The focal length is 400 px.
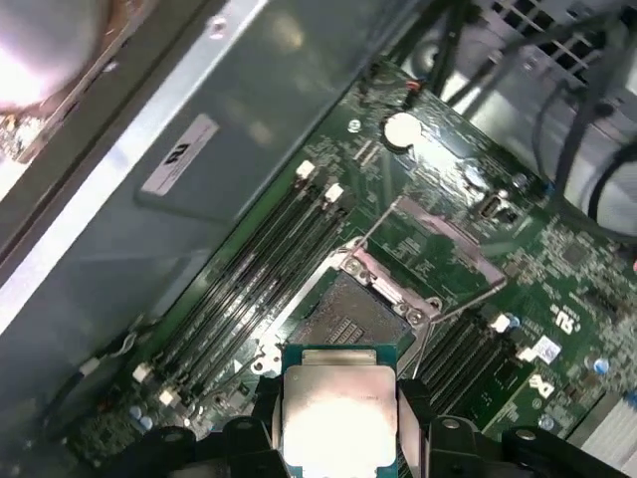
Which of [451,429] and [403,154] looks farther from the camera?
[403,154]

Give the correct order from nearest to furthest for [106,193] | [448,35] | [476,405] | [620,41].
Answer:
[106,193], [620,41], [476,405], [448,35]

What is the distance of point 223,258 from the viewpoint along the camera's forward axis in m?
0.237

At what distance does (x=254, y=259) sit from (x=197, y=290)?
1.59 inches

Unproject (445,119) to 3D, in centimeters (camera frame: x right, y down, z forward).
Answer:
(7.5, -7.3, 23.2)

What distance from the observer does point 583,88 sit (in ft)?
0.773

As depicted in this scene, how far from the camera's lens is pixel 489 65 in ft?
0.804

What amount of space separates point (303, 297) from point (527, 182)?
0.148 meters

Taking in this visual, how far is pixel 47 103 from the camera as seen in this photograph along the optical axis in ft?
0.851

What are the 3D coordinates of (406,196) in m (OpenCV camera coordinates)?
(0.052, -0.028, 0.232)

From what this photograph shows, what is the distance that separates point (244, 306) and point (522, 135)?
0.655ft

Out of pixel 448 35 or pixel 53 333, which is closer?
pixel 53 333

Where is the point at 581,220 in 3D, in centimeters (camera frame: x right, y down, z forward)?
(14.8, -1.3, 21.9)

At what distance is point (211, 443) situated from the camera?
104 mm

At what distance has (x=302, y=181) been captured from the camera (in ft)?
0.745

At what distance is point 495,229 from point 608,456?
140 mm

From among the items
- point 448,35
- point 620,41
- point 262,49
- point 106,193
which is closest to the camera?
point 106,193

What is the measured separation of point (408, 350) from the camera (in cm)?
23.0

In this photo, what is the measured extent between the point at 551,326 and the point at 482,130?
124 mm

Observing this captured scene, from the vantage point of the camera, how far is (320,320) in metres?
0.231

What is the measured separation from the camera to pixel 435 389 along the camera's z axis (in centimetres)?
22.7

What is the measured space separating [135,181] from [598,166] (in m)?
0.260
